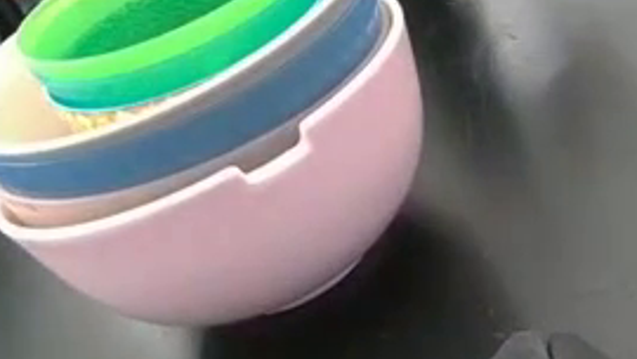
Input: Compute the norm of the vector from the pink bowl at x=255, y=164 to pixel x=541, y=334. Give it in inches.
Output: 4.9 inches.
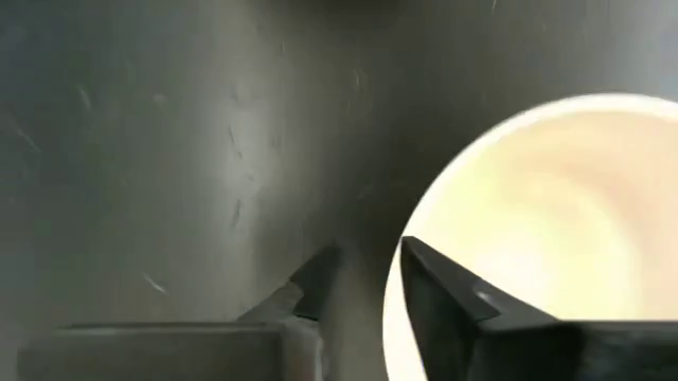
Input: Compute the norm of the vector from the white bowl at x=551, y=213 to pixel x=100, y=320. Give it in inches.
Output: 7.9 inches.
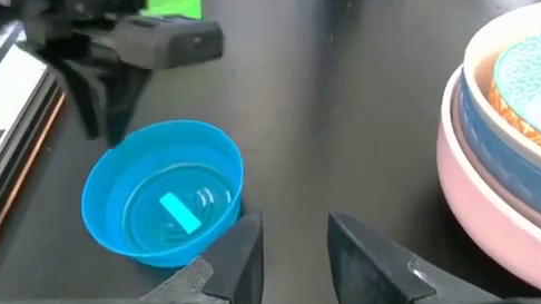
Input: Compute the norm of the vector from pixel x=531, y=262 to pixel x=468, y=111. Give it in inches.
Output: 3.1 inches.
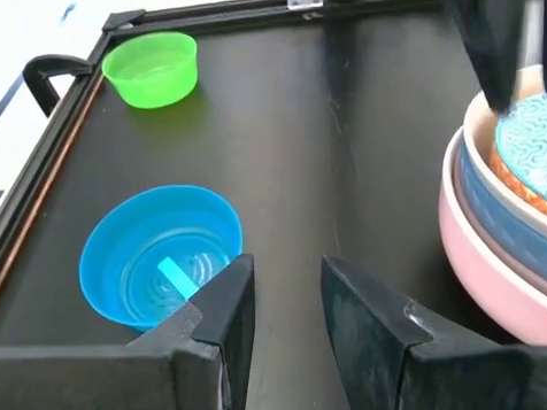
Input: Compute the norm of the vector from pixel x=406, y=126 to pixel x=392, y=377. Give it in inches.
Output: 13.9 inches.
